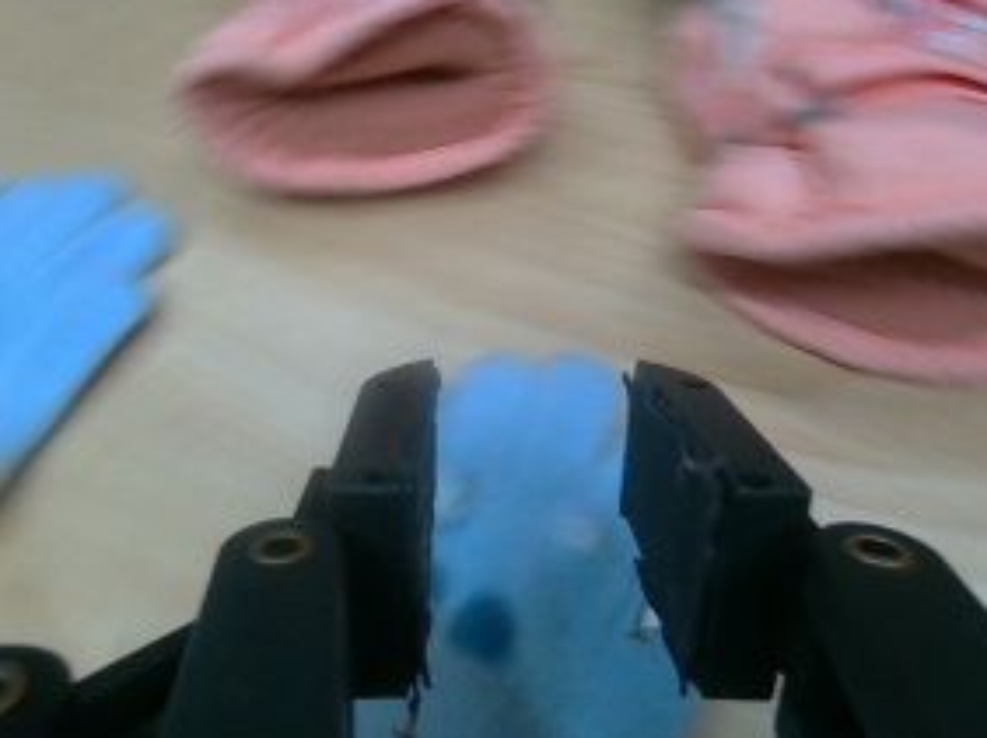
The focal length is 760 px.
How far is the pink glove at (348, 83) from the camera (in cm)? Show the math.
Actual size ~ 9.5 cm
Opposite edges: (180, 83), (544, 83)
Size in the image = 544 - 180 = 364 px
Depth = focal length * actual size / size in the image = 760 * 9.5 / 364 = 19.8 cm
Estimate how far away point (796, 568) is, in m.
0.072
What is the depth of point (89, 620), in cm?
15.9
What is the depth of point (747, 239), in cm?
16.7
